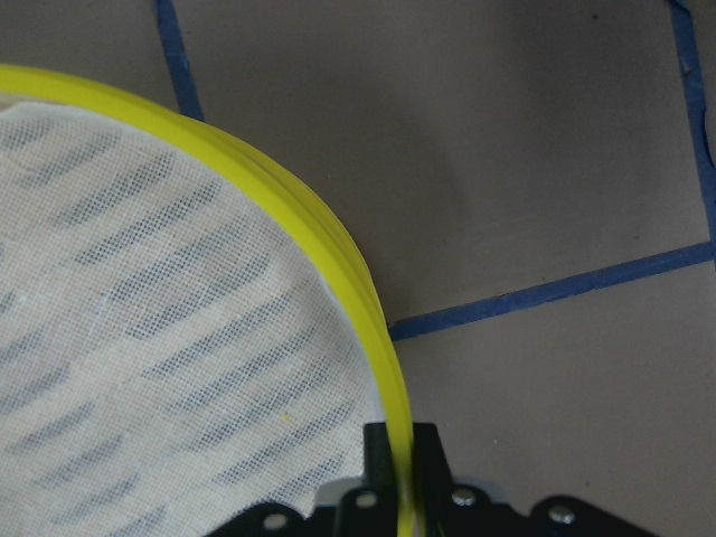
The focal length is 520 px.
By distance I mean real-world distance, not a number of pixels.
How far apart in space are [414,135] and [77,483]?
0.197 metres

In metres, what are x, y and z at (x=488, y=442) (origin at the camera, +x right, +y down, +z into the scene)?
(0.067, 0.091, 0.273)

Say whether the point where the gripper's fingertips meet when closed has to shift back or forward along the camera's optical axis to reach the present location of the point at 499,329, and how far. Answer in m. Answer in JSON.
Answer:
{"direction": "forward", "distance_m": 0.105}

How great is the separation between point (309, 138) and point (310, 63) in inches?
1.36

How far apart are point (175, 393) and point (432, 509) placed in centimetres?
9.1

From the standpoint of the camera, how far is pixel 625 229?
262 mm

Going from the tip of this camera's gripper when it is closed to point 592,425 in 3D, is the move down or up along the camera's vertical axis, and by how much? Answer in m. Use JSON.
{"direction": "down", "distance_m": 0.025}

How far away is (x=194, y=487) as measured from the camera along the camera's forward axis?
6.65 inches

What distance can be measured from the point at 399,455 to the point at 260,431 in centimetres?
5.1

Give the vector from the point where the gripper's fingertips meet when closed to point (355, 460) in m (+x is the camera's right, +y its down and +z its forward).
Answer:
(-0.013, 0.004, 0.007)

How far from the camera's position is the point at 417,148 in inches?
9.91

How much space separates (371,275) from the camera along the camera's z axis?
0.258 metres

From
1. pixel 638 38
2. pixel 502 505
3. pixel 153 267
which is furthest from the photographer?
pixel 638 38

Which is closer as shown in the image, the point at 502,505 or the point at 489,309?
the point at 502,505

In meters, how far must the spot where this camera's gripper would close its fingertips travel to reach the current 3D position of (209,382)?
0.063

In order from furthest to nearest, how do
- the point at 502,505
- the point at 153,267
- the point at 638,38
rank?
the point at 638,38, the point at 153,267, the point at 502,505

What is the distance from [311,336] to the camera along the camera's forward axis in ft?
0.525

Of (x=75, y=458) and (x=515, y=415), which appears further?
(x=515, y=415)

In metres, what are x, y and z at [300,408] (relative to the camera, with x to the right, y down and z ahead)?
(-0.019, 0.044, 0.165)

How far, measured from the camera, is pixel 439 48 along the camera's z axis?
0.809 ft

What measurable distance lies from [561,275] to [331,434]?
0.156m

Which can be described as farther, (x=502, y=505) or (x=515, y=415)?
(x=515, y=415)

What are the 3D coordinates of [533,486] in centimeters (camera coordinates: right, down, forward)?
(9.2, 11.6, 27.7)

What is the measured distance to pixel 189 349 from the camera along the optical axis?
0.163 meters

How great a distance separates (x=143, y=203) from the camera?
150 millimetres

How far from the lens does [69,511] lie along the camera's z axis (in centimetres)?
16.9

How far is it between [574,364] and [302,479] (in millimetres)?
166
